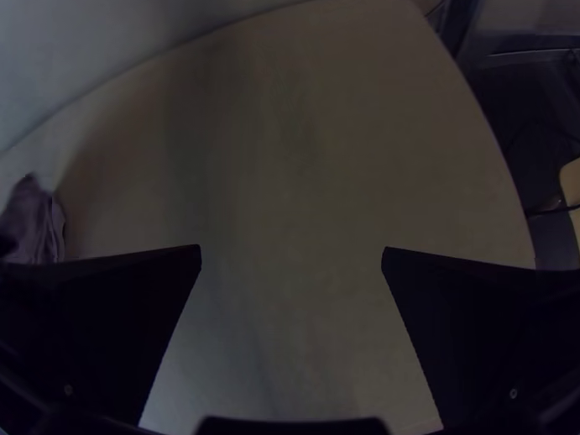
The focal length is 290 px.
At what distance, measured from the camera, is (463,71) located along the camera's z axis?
56.1 centimetres

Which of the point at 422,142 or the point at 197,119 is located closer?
the point at 422,142

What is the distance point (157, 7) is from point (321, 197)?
0.365 m

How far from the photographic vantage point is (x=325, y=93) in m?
0.313

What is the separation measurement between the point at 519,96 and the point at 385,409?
627mm

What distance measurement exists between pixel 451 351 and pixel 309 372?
235mm

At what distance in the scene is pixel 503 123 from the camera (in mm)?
434

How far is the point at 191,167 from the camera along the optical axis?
327 mm

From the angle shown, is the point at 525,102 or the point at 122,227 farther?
the point at 525,102

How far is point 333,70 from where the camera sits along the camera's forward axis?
317mm

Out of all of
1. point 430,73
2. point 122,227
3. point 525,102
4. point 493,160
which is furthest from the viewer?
point 525,102

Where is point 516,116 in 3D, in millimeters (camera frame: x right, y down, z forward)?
(463, -188, 425)

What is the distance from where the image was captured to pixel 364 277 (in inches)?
10.72

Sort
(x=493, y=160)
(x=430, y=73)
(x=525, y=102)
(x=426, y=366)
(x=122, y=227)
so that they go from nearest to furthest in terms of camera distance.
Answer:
(x=426, y=366)
(x=493, y=160)
(x=430, y=73)
(x=122, y=227)
(x=525, y=102)

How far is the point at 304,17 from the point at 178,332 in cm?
44.7

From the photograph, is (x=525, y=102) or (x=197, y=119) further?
(x=525, y=102)

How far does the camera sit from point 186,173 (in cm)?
32.7

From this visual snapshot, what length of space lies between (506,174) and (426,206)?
112 mm

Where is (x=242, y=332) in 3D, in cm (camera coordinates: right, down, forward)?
(-4.9, 12.1, 28.3)

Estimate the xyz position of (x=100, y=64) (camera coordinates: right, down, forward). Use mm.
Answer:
(-340, -258, 374)

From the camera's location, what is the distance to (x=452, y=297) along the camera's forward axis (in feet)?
0.213

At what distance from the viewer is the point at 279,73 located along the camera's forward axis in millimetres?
330

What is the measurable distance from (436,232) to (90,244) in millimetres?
435
